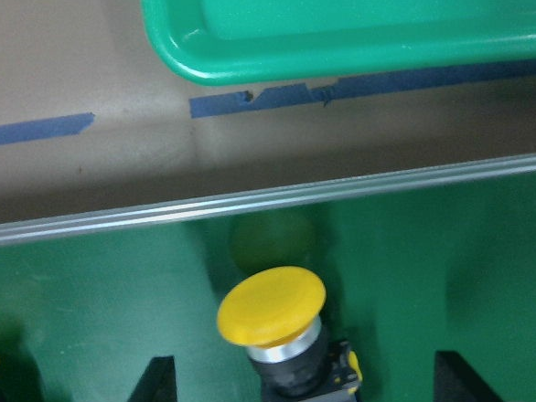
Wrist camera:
**Estimate the distance between the fingertips and the yellow button located at (273, 305). Measure in centimetres.**
about 2.7 cm

